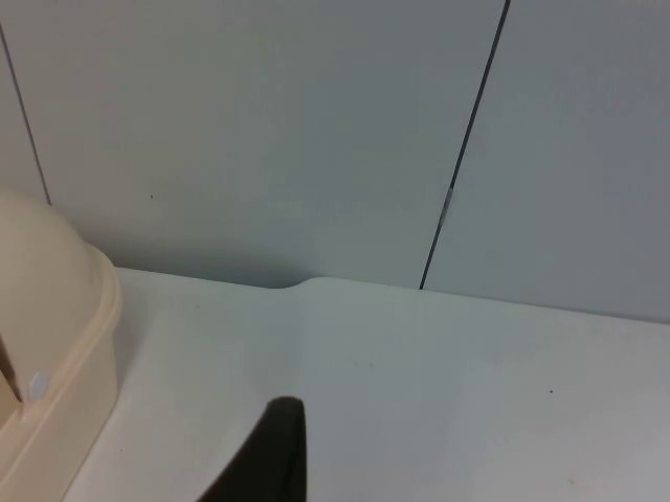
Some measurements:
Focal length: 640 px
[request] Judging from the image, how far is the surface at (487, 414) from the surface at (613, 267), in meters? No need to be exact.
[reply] 0.20 meters.
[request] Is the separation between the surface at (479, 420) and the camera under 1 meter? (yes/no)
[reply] Yes.
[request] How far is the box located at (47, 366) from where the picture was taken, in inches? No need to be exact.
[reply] 16 inches.
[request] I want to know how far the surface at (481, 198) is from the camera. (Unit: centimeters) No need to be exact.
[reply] 60 centimeters.
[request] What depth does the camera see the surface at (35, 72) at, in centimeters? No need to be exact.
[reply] 54 centimeters.
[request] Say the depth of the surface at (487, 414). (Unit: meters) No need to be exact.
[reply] 0.60 meters.
